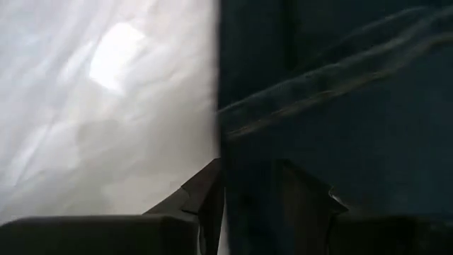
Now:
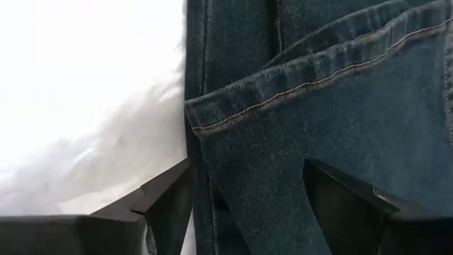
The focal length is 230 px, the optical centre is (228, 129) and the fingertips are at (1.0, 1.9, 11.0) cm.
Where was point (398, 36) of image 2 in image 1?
[418, 42]
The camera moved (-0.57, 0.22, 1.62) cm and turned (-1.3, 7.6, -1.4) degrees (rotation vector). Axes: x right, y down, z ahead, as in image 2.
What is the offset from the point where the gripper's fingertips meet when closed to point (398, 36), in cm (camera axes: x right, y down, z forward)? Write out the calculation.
Same point in image 1: (418, 42)
Lens distortion: small
Without the rotation = (418, 42) rotated by (1.3, -7.6, 1.4) degrees = (375, 48)
Parallax in x = 375 - 398 = -23 px
Pixels from centre = 375 - 228 = 147 px
Depth = (focal length * move right - pixels from centre * move ahead) / parallax = (230 * (-0.57) - 147 * 1.62) / (-23) = (-131.1 - 238.14) / (-23) = -369.24 / (-23) = 16.1 cm
Right of the camera ~ 12.1 cm
Down from the camera ~ -6.6 cm
Offset = (right, down, depth) - fingertips = (12.1, -6.6, 16.1) - (1.0, 1.9, 11.0) = (11.1, -8.5, 5.1) cm
If I closed now, would that point be between the fingertips? no
